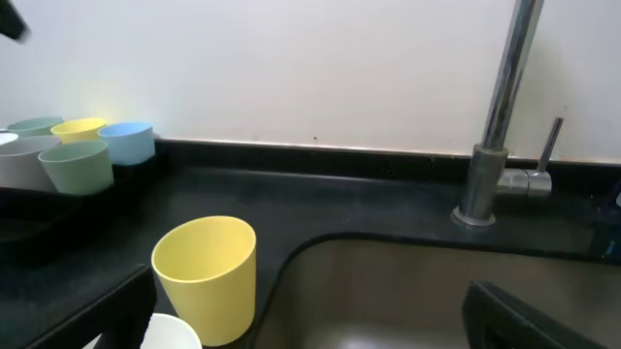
Out of the faucet located at (488, 174) and the yellow cup located at (204, 257), the TCP is closer to the yellow cup.
